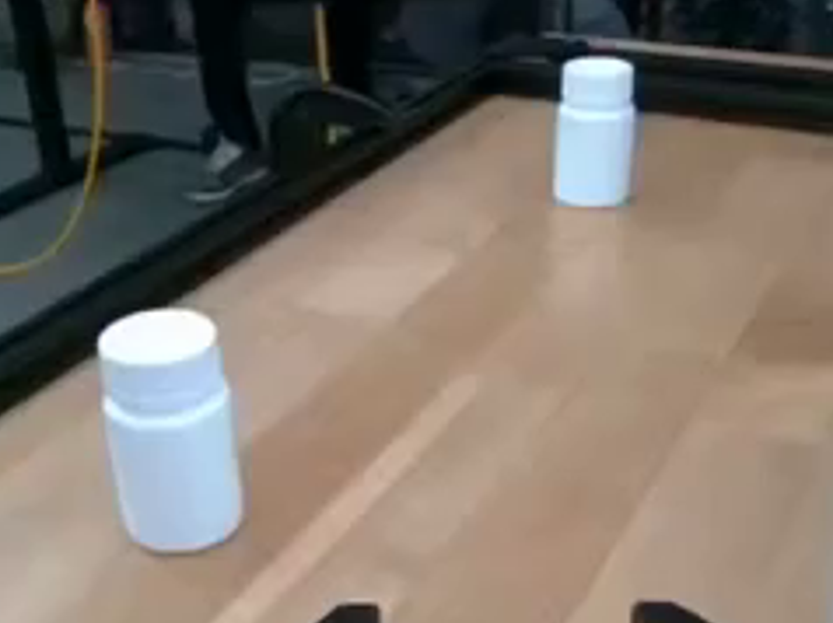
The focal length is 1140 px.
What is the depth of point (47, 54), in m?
3.01
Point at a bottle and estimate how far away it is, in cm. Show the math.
Location: (166, 397)
Opposite edges: (153, 314), (187, 550)
Size in pixels = √((187 − 153)² + (550 − 314)²) = 238 px
Actual size ≈ 7.6 cm
Depth = focal length × actual size ÷ size in pixels = 1140 × 7.6 ÷ 238 = 36.4 cm
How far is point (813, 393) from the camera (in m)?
0.45
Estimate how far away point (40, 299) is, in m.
2.62
